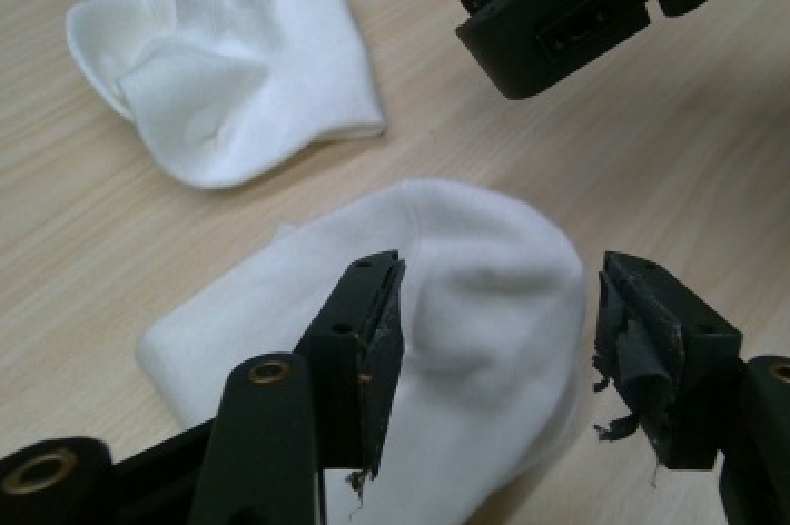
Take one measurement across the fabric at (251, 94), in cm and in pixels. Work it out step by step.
True size ≈ 8.7 cm
Edge pixels: (101, 94), (374, 94)
Size in pixels = 374 - 101 = 273 px
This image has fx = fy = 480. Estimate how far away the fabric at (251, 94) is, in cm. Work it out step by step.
Depth = focal length * true size / size in pixels = 480 * 8.7 / 273 = 15.3 cm
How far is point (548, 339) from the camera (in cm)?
10.6
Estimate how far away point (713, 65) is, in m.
0.194
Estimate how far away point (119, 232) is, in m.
0.149
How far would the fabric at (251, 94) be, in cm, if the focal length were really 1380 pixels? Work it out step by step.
Depth = focal length * true size / size in pixels = 1380 * 8.7 / 273 = 44.0 cm
